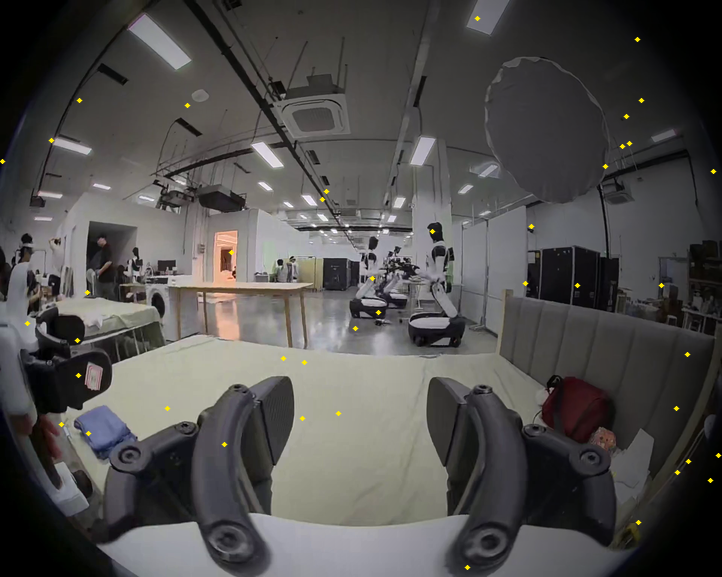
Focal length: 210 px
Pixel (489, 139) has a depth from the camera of 1.01 m.
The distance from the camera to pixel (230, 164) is 6.38 m.
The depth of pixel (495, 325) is 2.75 m.
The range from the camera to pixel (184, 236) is 5.95 m.
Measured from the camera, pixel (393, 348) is 2.52 m away.
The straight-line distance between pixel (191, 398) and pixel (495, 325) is 3.42 m.
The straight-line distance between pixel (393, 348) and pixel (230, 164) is 8.71 m.
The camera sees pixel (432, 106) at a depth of 3.80 m.
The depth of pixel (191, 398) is 0.54 m.
